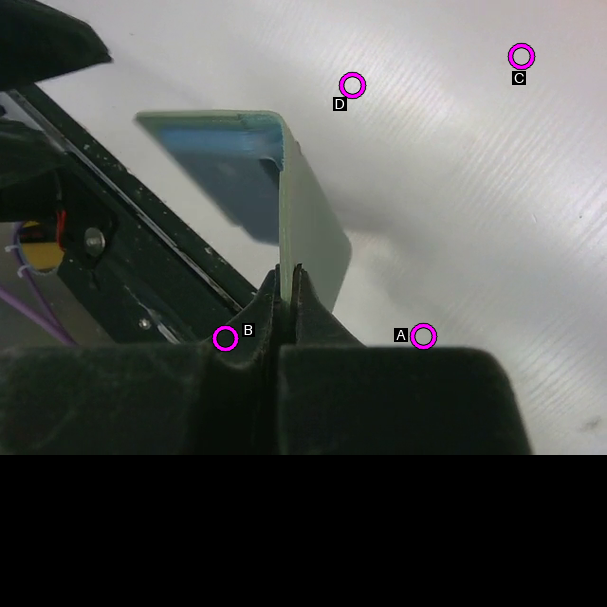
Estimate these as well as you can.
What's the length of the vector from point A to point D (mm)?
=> 182
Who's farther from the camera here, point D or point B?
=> point D
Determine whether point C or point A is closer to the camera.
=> point C
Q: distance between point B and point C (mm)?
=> 237
